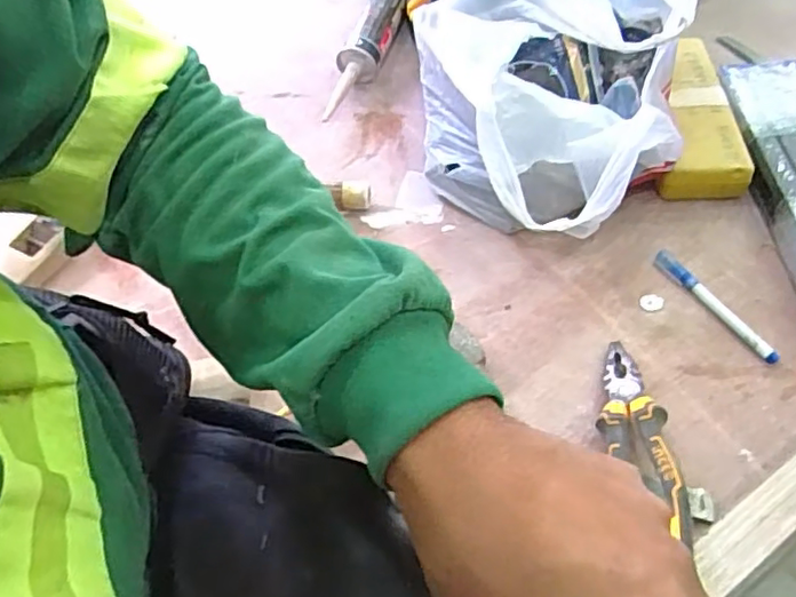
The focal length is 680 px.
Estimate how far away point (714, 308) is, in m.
0.621
